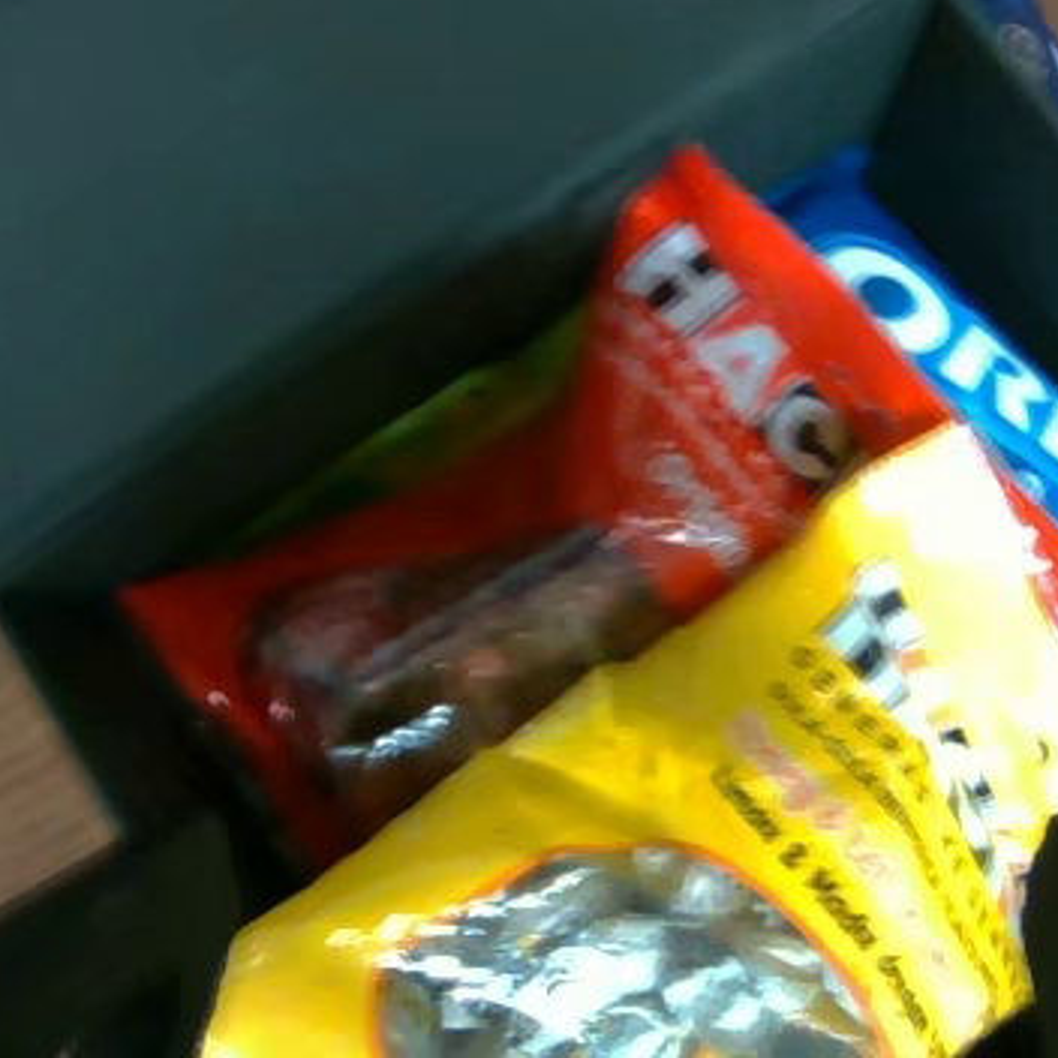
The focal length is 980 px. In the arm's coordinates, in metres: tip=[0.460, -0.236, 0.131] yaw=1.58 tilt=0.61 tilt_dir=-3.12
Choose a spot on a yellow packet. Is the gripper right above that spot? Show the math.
Yellow packet: pixel (710, 876)
Spot straight below the gripper: (616, 794)
Gap right in the image ≈ 0.014 m
Gap up in the image ≈ -0.011 m
Image right, in the arm's axes = (cos(yaw), sin(yaw)) = (cos(1.58), sin(1.58)) = (-0.009, 1.000)
Image up, in the arm's axes = (-sin(yaw), cos(yaw)) = (-1.000, -0.009)
Move = gap right × image right + gap up × image up = 0.014 × (-0.009, 1.000) + (-0.011) × (-1.000, -0.009) = (0.011, 0.014) m
New position = tip + move = (0.460, -0.236) + (0.011, 0.014) = (0.471, -0.222) m
Distance to move = √(0.011² + 0.014²) = 0.018 m
Lined up (within 0.02 m)? 0.018 < 0.02, so yes
